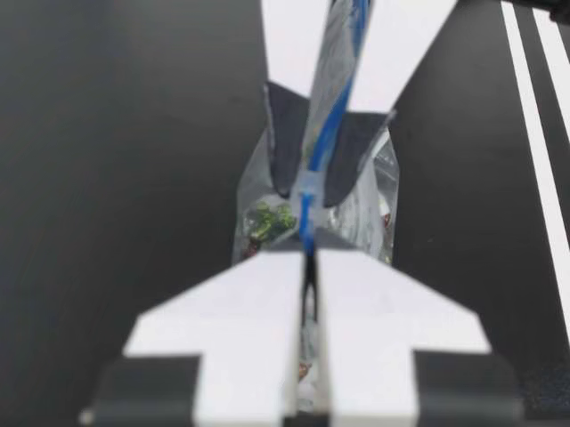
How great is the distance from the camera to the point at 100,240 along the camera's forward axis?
320 millimetres

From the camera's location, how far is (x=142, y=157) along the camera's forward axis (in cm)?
36.5

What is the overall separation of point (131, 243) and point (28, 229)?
0.194 ft

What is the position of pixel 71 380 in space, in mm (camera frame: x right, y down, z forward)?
(-109, 80, 267)

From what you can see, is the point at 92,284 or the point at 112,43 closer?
the point at 92,284

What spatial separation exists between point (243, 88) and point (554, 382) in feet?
0.913

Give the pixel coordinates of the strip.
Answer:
(334, 116)

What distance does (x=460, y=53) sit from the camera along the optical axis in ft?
1.533

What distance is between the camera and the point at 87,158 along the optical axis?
1.185 feet

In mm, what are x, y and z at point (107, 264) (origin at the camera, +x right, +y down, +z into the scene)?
(-107, 30, 310)

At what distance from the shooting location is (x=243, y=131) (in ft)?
1.269

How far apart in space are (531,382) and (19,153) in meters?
0.327

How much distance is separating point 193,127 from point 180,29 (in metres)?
0.121

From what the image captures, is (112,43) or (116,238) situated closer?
(116,238)

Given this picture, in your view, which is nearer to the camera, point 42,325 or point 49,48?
point 42,325

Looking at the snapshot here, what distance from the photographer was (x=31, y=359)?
27.2 centimetres

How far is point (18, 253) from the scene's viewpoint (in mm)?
311

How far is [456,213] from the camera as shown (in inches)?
13.80
